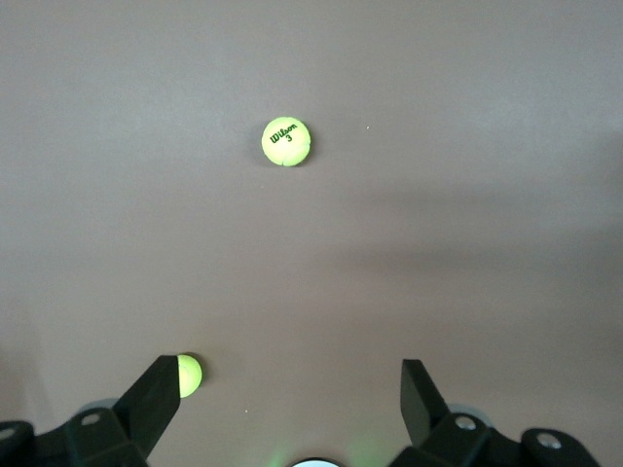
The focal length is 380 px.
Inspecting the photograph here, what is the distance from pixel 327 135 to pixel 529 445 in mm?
518

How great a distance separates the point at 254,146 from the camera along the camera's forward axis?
57.4 cm

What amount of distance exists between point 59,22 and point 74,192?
24.3 centimetres

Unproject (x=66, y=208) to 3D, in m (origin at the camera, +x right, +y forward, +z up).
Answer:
(-0.395, 0.597, 0.046)

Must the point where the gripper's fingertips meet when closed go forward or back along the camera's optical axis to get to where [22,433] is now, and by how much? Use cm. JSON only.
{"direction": "back", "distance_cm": 6.4}

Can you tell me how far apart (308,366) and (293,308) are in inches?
4.32

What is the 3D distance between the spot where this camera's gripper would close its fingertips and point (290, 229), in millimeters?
445

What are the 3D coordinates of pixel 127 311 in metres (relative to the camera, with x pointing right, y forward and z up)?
(-0.317, 0.634, -0.125)

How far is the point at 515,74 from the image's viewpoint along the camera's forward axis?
0.550 meters

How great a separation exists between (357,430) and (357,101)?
22.32 inches

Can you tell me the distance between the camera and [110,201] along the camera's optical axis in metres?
0.594

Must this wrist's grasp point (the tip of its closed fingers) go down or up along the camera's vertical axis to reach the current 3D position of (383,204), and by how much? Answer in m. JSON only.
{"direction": "up", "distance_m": 0.114}

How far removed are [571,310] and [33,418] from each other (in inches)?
38.12

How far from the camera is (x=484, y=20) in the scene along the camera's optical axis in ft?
1.754

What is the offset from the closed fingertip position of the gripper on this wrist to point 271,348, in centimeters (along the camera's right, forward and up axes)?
(-6.4, 48.4, -12.9)

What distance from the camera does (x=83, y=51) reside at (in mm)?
545

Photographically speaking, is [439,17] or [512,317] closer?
[439,17]

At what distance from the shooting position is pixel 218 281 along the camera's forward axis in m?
0.622

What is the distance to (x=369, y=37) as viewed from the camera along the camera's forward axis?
1.772ft

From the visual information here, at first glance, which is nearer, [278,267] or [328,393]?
[278,267]

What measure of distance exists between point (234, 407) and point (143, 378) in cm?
60.8

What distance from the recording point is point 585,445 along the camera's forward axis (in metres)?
0.687

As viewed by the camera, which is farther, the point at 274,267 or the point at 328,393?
the point at 328,393

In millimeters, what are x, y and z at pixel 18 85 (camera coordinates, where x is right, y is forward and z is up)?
(-440, 556, 227)

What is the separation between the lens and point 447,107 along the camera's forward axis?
56.1cm
